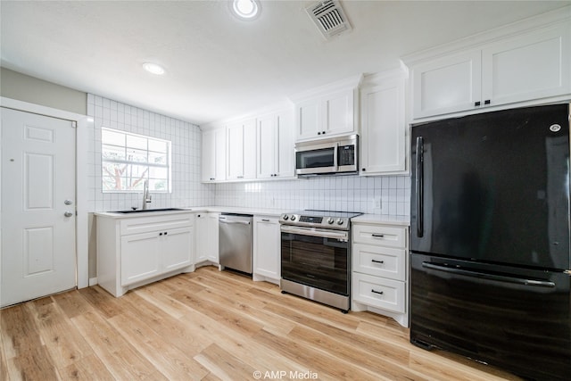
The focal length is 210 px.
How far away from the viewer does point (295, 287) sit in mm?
2518

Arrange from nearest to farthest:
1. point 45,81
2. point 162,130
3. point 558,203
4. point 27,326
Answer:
point 558,203
point 27,326
point 45,81
point 162,130

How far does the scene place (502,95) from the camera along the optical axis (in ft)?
5.43

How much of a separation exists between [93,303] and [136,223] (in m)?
0.93

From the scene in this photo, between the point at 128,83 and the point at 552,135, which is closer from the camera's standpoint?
the point at 552,135

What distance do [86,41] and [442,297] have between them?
3536 mm

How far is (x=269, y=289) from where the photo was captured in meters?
2.72

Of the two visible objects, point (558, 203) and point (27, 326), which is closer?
point (558, 203)

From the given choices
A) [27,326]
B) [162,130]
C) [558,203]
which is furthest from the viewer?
[162,130]

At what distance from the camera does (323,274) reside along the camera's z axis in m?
2.33

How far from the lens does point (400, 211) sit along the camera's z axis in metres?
2.51

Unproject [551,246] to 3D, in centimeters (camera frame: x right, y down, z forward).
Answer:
(163, 34, 130)

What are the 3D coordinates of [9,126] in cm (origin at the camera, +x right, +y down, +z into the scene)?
(-290, -67, 223)

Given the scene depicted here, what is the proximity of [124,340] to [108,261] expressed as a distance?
122 cm

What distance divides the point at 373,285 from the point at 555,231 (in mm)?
1314

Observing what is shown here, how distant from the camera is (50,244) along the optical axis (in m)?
2.49

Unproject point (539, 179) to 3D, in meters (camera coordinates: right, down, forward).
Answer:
(1.59, -0.07, 1.34)

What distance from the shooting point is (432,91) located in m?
1.92

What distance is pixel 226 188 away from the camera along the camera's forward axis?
14.0 feet

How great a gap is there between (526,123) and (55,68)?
4109mm

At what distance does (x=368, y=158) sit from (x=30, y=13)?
3022 millimetres

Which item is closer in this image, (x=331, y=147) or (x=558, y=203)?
(x=558, y=203)

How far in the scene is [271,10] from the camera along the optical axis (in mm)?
1488
